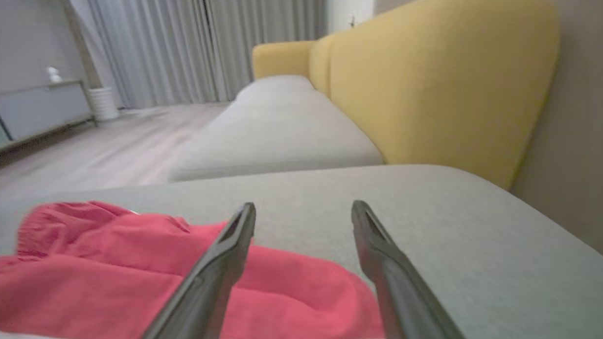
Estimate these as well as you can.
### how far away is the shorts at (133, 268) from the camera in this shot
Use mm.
approx. 178 millimeters

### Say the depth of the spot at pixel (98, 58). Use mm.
approx. 3008 millimeters

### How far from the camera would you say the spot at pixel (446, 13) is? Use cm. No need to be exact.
approx. 47 centimeters

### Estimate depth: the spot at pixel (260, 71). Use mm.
approx. 2642 millimeters

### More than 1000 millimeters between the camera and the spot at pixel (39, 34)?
yes

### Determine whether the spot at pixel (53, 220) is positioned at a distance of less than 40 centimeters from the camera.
yes

